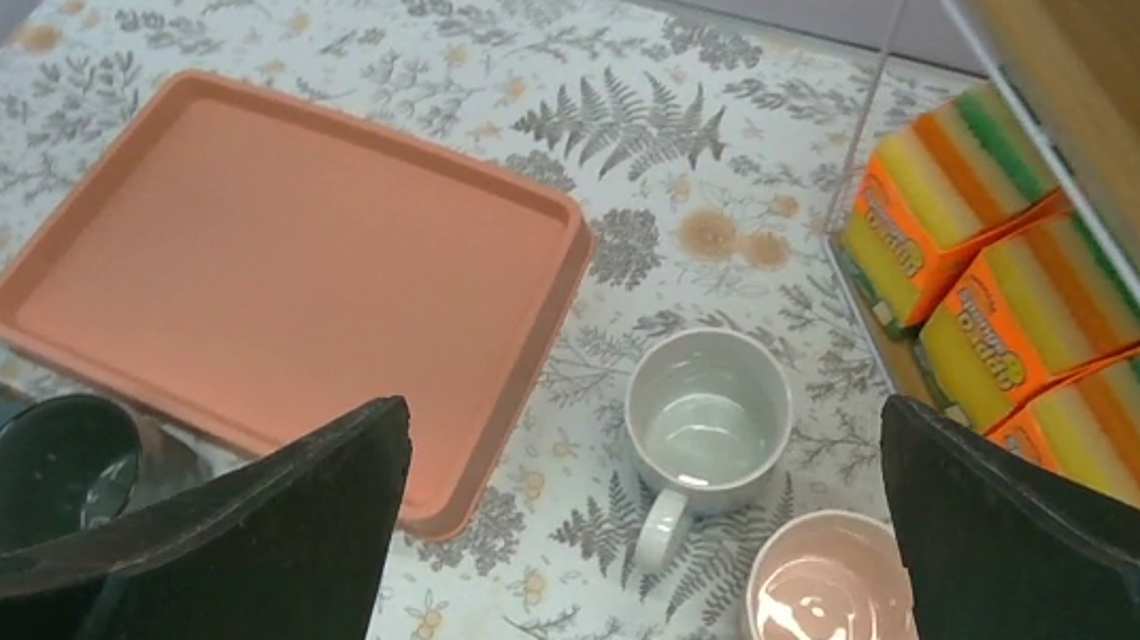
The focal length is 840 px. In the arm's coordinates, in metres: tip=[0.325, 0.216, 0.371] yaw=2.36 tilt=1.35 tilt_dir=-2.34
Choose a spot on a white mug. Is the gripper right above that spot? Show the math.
White mug: pixel (707, 411)
Spot straight below the gripper: (680, 632)
Error right in the image ~ 0.017 m
Error up in the image ~ 0.129 m
Image right, in the arm's axes = (cos(yaw), sin(yaw)) = (cos(2.36), sin(2.36)) = (-0.710, 0.704)
Image up, in the arm's axes = (-sin(yaw), cos(yaw)) = (-0.704, -0.710)
Move = error right * image right + error up * image up = 0.017 * (-0.710, 0.704) + 0.129 * (-0.704, -0.710) = (-0.103, -0.080) m
Target = tip + move = (0.325, 0.216) + (-0.103, -0.080) = (0.222, 0.136) m
Distance to move = sqrt((-0.103)**2 + (-0.080)**2) = 0.130 m
Lined up (within 0.02 m)? 0.130 >= 0.02, so no
